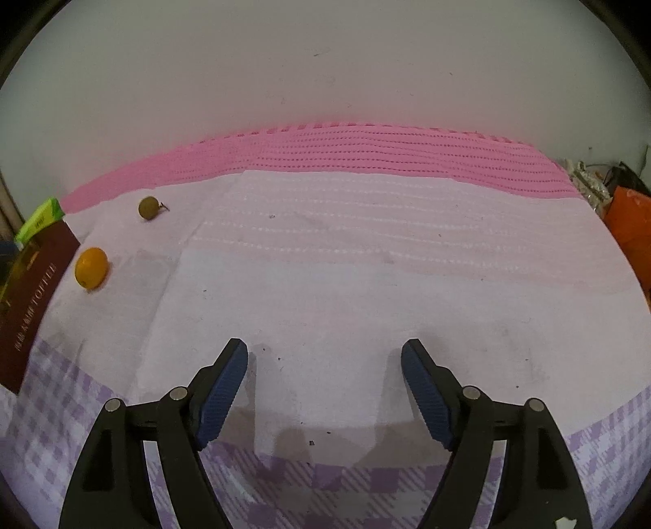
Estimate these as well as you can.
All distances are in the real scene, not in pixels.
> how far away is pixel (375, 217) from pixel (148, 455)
22.4 centimetres
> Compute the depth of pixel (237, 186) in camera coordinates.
23.8 centimetres
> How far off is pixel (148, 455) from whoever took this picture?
8.4 centimetres
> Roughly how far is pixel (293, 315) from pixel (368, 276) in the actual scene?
5.2 centimetres
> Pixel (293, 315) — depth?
13.7 centimetres
